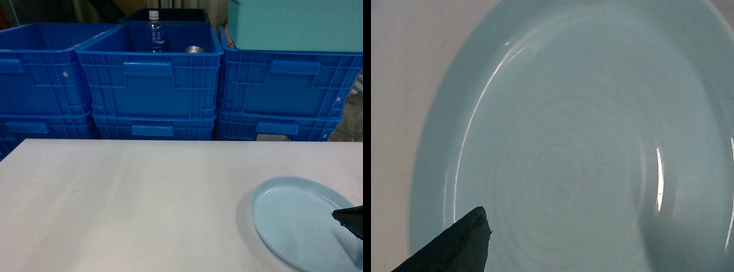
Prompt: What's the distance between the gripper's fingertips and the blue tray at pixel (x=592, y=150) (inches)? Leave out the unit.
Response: 2.2

